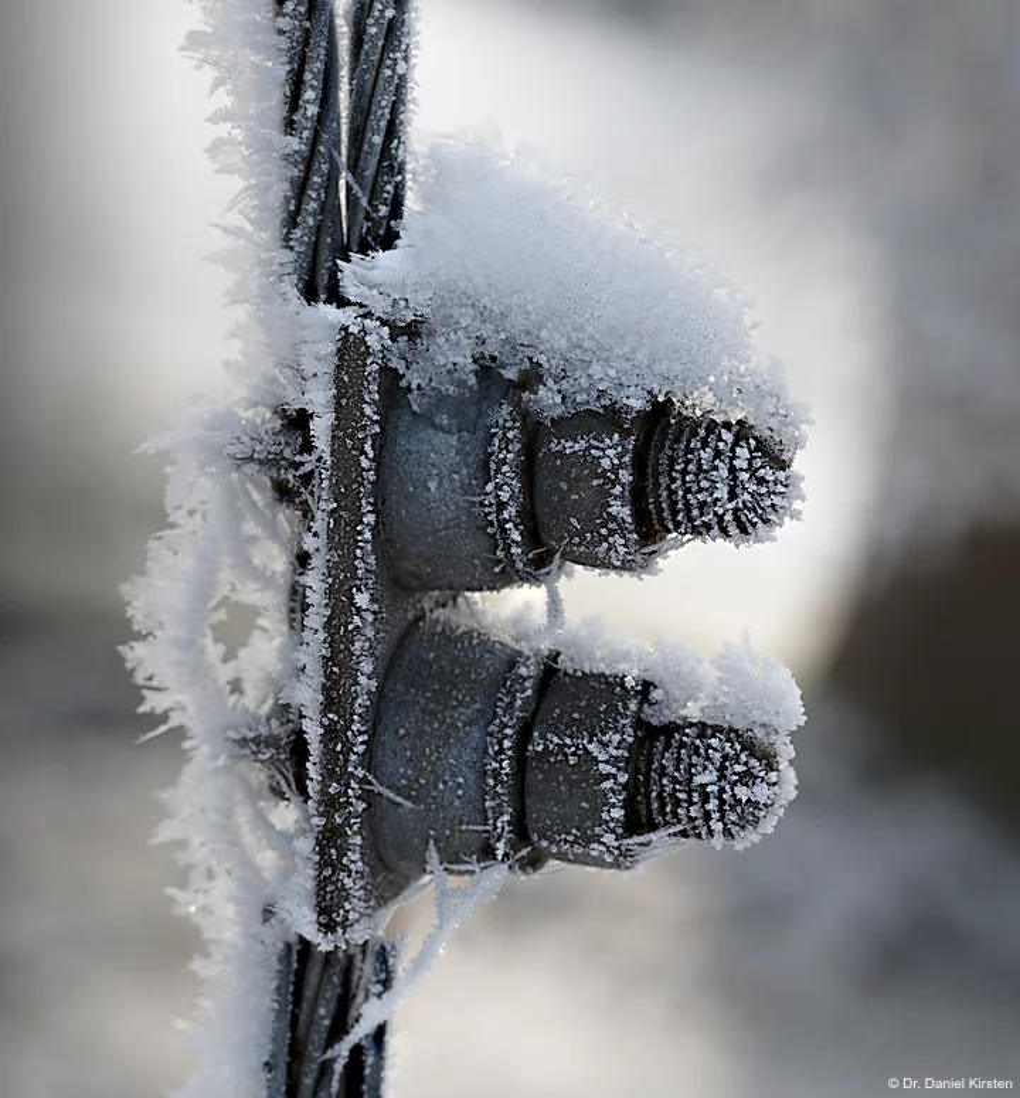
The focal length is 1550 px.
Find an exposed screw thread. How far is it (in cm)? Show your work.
Pixel: (700, 782)
Endpoints: (631, 787), (778, 778)
Apparent size = √((778 - 631)² + (787 - 778)²) = 147 px
True size ≈ 1.1 cm
Depth = focal length × true size / apparent size = 1550 × 1.1 / 147 = 11.6 cm
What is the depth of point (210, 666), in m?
0.13
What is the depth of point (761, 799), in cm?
11.4
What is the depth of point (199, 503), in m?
0.13
